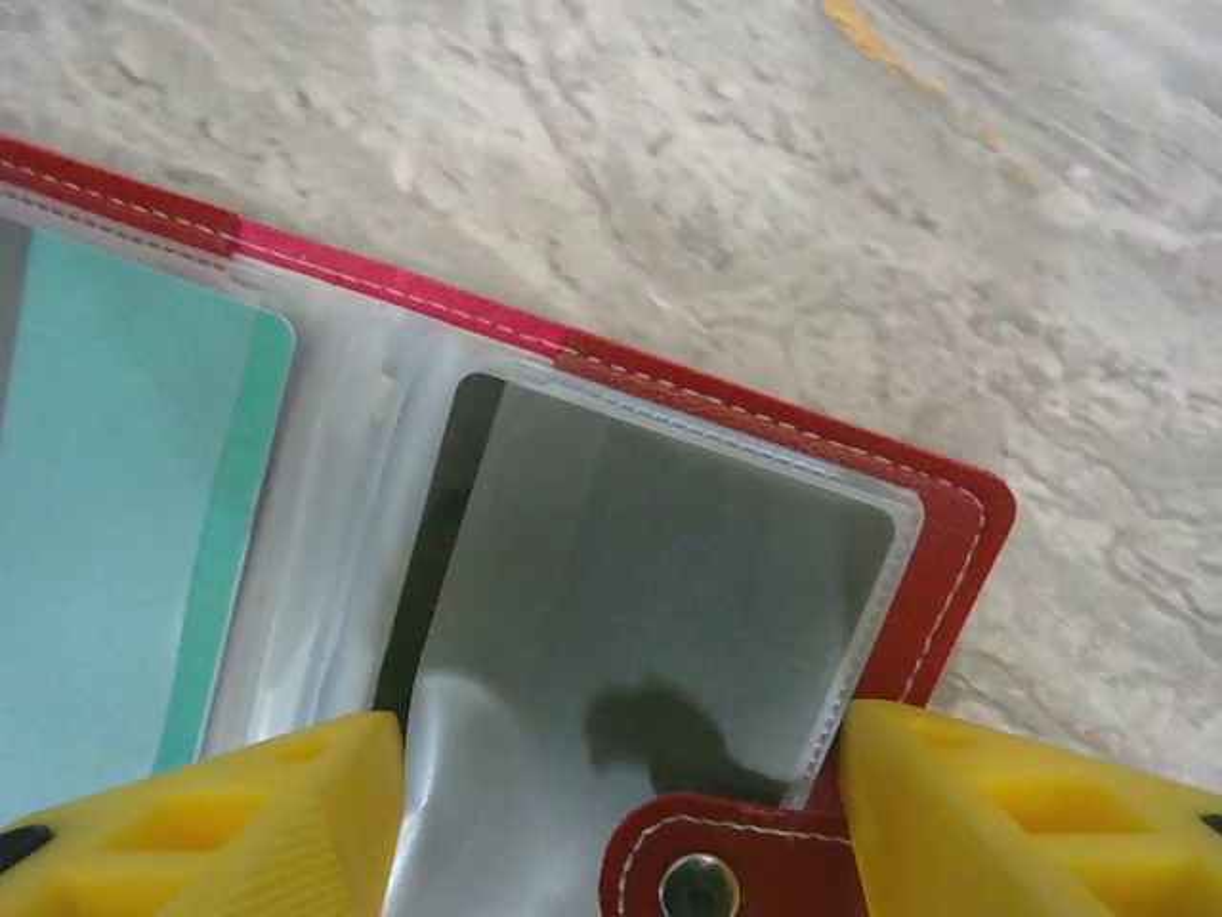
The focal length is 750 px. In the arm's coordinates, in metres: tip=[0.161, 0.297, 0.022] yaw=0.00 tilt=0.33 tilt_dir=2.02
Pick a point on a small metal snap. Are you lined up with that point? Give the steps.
Small metal snap: at (697, 887)
Going straight down, the gripper lands at: (622, 739)
Offset right in the picture ≈ 0.010 m
Offset up in the picture ≈ -0.019 m
Picture right, in the arm's axes = (cos(yaw), sin(yaw)) = (cos(0.00), sin(0.00)) = (1.000, 0.000)
Picture up, in the arm's axes = (-sin(yaw), cos(yaw)) = (0.000, 1.000)
Move = offset right × picture right + offset up × picture up = 0.010 × (1.000, 0.000) + (-0.019) × (0.000, 1.000) = (0.010, -0.019) m
New position = tip + move = (0.161, 0.297) + (0.010, -0.019) = (0.171, 0.278) m
Length of the move = √(0.010² + (-0.019)²) = 0.021 m
Lined up (within 0.02 m)? 0.021 ≥ 0.02, so no
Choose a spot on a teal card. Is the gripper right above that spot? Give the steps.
Teal card: at (142, 381)
Going straight down, the gripper lands at: (622, 739)
Offset right in the picture ≈ -0.060 m
Offset up in the picture ≈ 0.046 m
Picture right, in the arm's axes = (cos(yaw), sin(yaw)) = (cos(0.00), sin(0.00)) = (1.000, 0.000)
Picture up, in the arm's axes = (-sin(yaw), cos(yaw)) = (0.000, 1.000)
Move = offset right × picture right + offset up × picture up = -0.060 × (1.000, 0.000) + 0.046 × (0.000, 1.000) = (-0.060, 0.046) m
New position = tip + move = (0.161, 0.297) + (-0.060, 0.046) = (0.101, 0.343) m
Length of the move = √((-0.060)² + 0.046²) = 0.076 m
Lined up (within 0.02 m)? 0.076 ≥ 0.02, so no
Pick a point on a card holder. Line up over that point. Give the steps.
Card holder: at (617, 574)
Going straight down, the gripper lands at: (622, 739)
Offset right in the picture ≈ 0.000 m
Offset up in the picture ≈ 0.021 m
Picture right, in the arm's axes = (cos(yaw), sin(yaw)) = (cos(0.00), sin(0.00)) = (1.000, 0.000)
Picture up, in the arm's axes = (-sin(yaw), cos(yaw)) = (0.000, 1.000)
Move = offset right × picture right + offset up × picture up = 0.000 × (1.000, 0.000) + 0.021 × (0.000, 1.000) = (0.000, 0.021) m
New position = tip + move = (0.161, 0.297) + (0.000, 0.021) = (0.161, 0.318) m
Length of the move = √(0.000² + 0.021²) = 0.021 m
Lined up before the move (within 0.02 m)? 0.021 ≥ 0.02, so no
